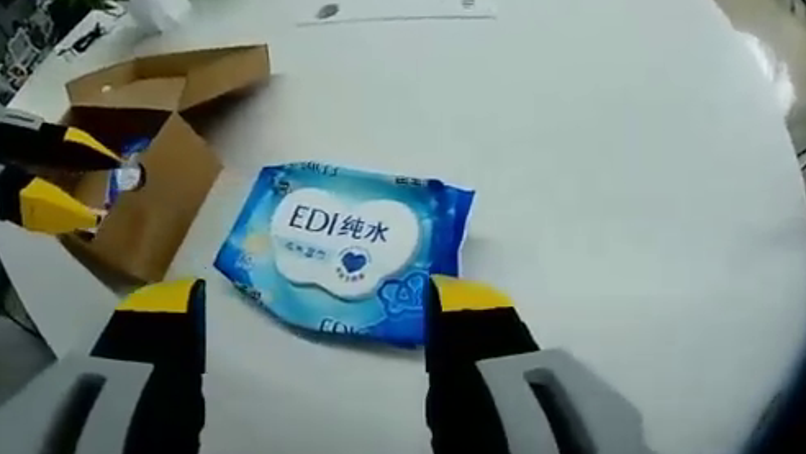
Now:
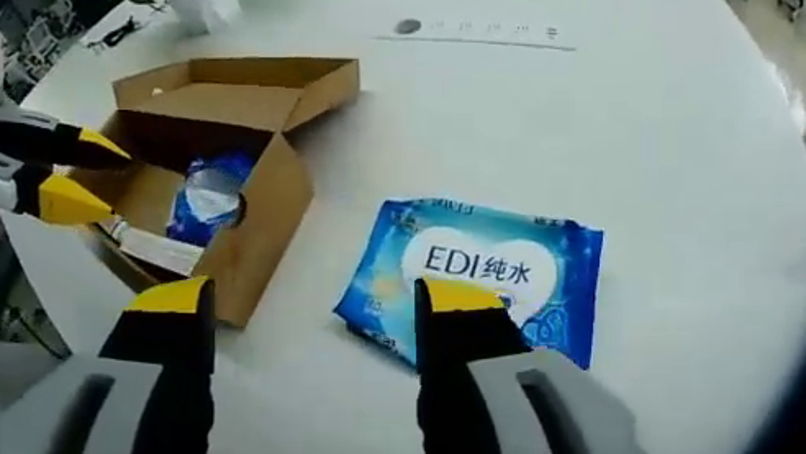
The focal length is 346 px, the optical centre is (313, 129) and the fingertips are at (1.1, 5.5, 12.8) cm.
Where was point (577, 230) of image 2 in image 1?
[442, 189]
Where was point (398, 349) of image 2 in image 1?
[264, 301]
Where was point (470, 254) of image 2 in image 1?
[330, 213]
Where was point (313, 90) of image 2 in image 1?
[203, 74]
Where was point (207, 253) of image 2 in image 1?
[110, 212]
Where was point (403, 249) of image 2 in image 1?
[274, 209]
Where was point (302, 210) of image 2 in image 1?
[211, 181]
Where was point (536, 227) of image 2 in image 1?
[399, 186]
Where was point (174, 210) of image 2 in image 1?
[108, 189]
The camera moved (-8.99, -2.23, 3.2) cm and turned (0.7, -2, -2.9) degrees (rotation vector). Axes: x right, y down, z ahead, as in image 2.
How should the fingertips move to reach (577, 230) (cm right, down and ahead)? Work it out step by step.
In image 1: (442, 189)
Lens distortion: too large to triangulate
Depth ≈ 17.7 cm
Right of the camera ≈ 18.0 cm
Down from the camera ≈ 6.9 cm
From the fingertips = (right, down, depth) − fingertips = (18.0, 6.9, 17.7) − (1.1, 5.5, 12.8) = (16.9, 1.4, 4.9) cm
If I closed now, would that point be between the fingertips? no
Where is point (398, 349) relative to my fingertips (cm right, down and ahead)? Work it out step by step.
In image 1: (264, 301)
Lens distortion: too large to triangulate
Depth ≈ 18.9 cm
Right of the camera ≈ 5.6 cm
Down from the camera ≈ 14.5 cm
From the fingertips = (right, down, depth) − fingertips = (5.6, 14.5, 18.9) − (1.1, 5.5, 12.8) = (4.5, 9.0, 6.1) cm
If I closed now, would that point be between the fingertips? no
